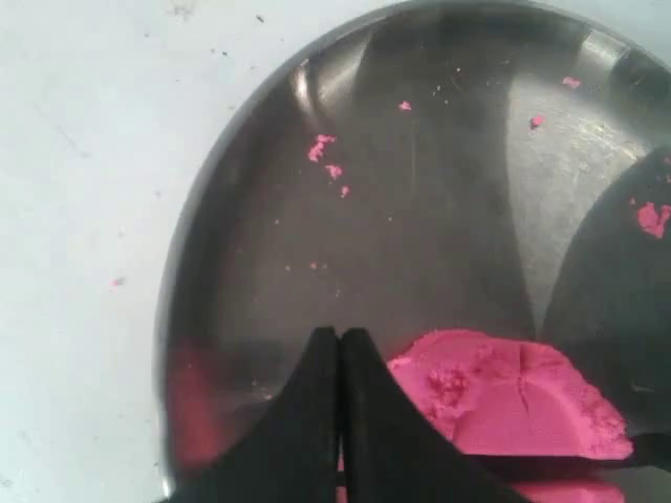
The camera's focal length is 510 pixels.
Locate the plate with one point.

(x=252, y=189)

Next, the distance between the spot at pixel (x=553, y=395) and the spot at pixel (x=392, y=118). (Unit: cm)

11.0

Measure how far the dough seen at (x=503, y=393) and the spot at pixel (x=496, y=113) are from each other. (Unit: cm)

11.7

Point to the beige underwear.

beige underwear not visible

